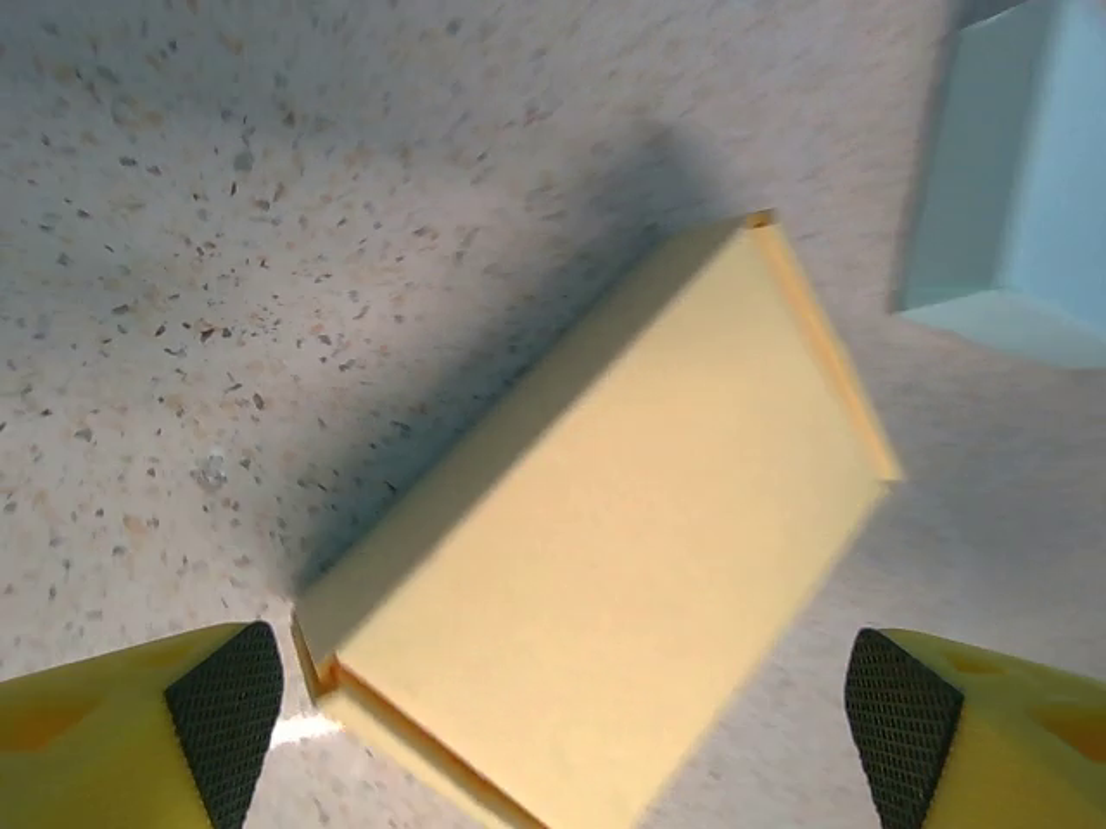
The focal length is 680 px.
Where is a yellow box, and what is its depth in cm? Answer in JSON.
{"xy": [540, 631], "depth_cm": 15.5}
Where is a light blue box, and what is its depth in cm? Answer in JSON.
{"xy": [1008, 246], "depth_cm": 22.8}
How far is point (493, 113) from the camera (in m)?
0.176
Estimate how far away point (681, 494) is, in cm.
17.0
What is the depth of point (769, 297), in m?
0.176
